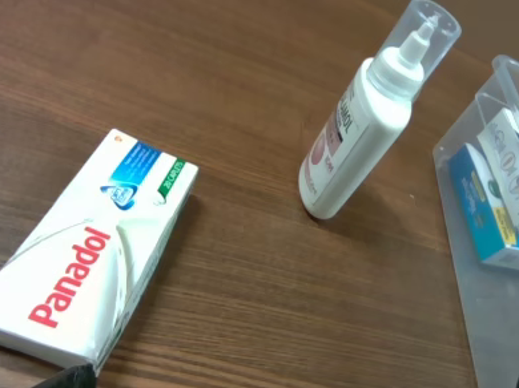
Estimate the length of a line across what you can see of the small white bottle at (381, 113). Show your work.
Real size: about 3.9 cm
Edge pixels: (346, 92), (404, 127)
Apparent size = sqrt((404 - 346)^2 + (127 - 92)^2) = 68 px
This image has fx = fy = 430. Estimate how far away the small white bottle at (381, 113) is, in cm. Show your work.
Depth = focal length * real size / apparent size = 430 * 3.9 / 68 = 24.7 cm
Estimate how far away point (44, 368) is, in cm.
18.2
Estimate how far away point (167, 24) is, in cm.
35.1
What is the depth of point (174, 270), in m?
0.23
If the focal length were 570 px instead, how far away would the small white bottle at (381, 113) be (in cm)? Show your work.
Depth = focal length * real size / apparent size = 570 * 3.9 / 68 = 32.7 cm
